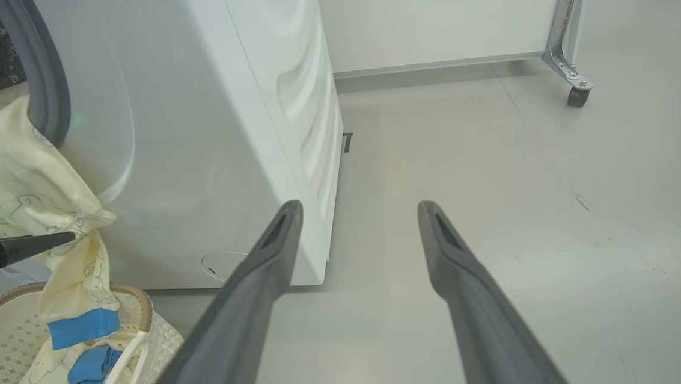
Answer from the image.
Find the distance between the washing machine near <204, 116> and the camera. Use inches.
Its depth is about 8.8 inches.
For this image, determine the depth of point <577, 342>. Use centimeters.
32.7 centimeters, roughly.
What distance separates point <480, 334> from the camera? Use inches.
Its depth is about 2.3 inches.
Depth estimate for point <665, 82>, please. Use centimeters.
Approximately 68.8 centimeters.
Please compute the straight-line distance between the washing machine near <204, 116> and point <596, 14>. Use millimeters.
They're about 1482 millimeters apart.
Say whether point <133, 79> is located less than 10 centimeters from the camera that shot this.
no
